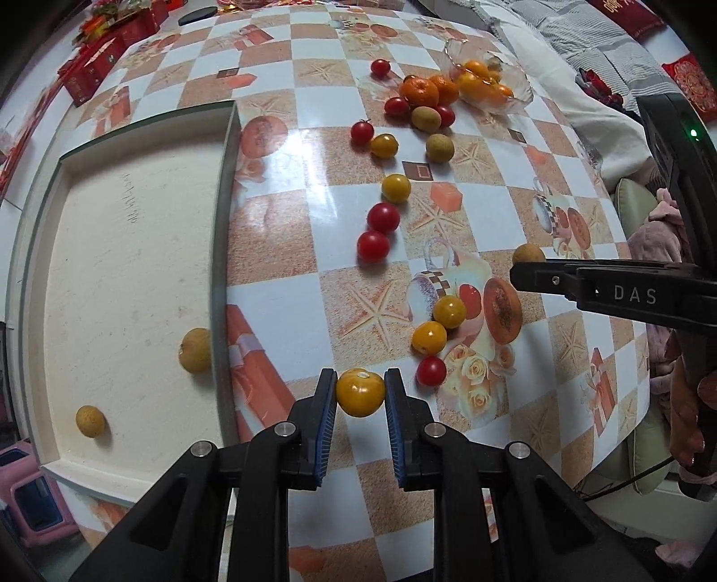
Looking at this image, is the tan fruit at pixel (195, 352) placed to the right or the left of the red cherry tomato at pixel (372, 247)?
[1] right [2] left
2
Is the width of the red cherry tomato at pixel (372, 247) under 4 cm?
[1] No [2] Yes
2
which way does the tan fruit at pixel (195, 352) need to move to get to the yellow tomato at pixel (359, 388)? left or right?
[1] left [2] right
2
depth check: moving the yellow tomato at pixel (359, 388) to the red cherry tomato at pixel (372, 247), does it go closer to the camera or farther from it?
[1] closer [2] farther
2
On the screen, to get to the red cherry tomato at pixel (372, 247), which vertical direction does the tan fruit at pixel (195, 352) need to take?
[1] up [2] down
1
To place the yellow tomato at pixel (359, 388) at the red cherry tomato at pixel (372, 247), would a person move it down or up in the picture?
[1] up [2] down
1
